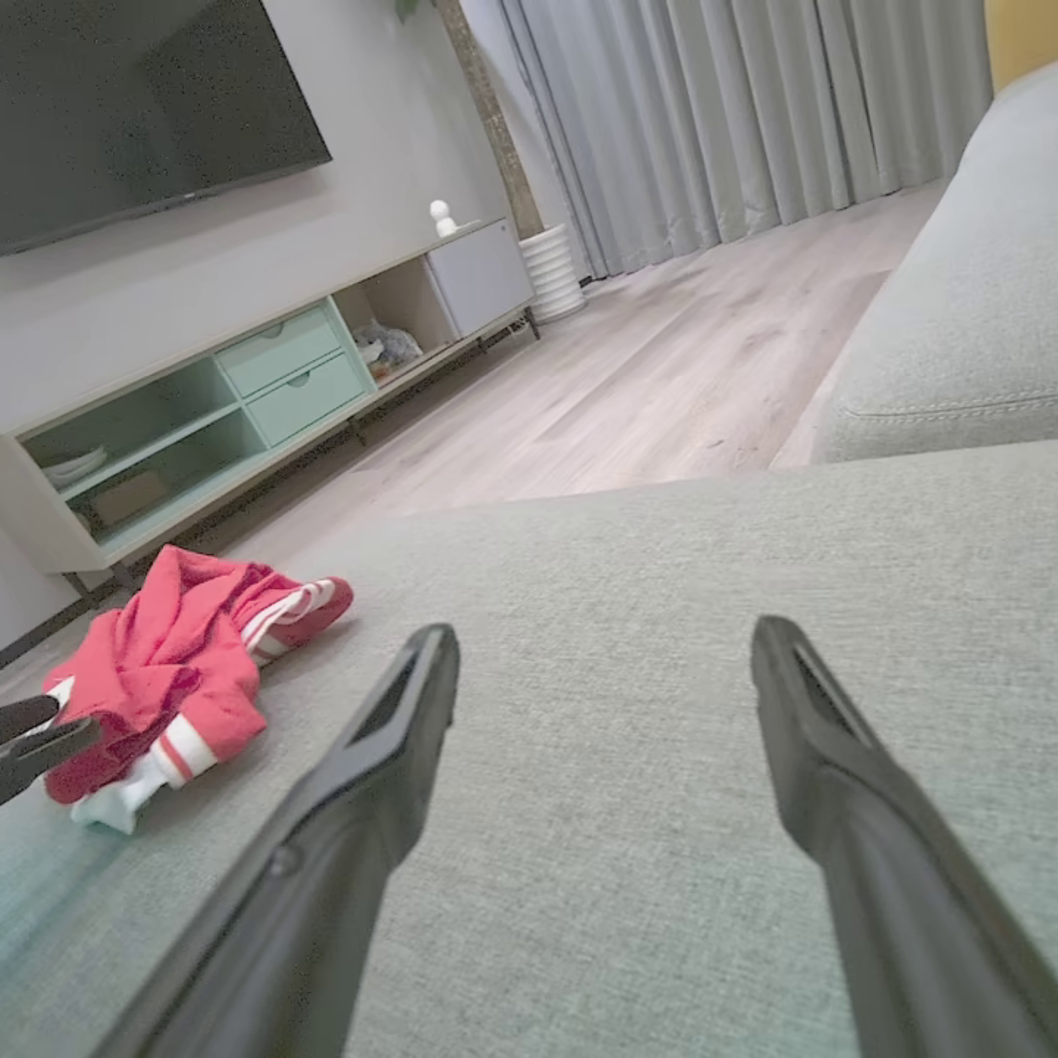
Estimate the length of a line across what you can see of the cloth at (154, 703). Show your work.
True span ≈ 15.3 cm
Endpoints: (73, 801), (269, 567)
Span in pixels = sqrt((269 - 73)^2 + (801 - 567)^2) = 305 px
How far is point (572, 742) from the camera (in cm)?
22.6
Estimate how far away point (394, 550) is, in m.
0.464
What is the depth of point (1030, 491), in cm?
26.4
